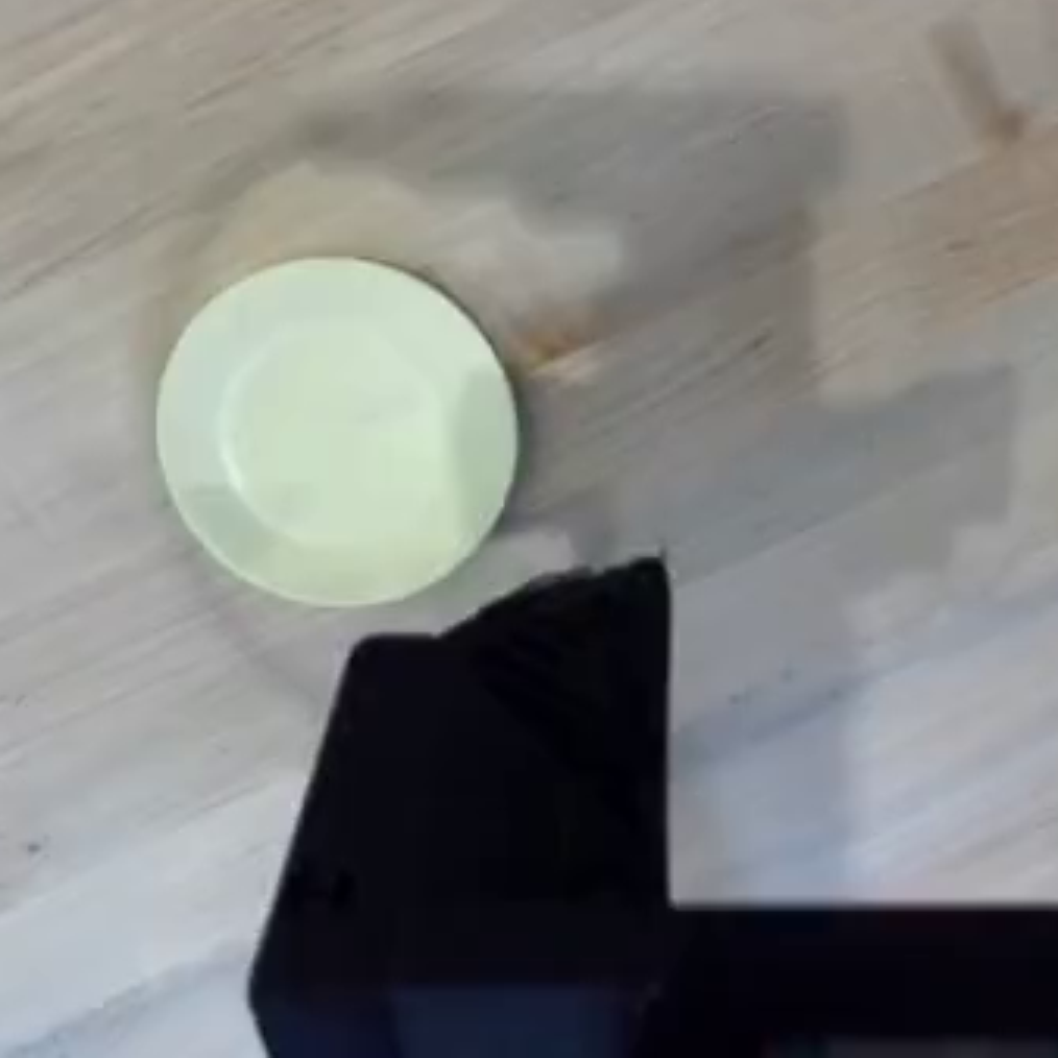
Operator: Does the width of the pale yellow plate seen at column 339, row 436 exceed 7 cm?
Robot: yep
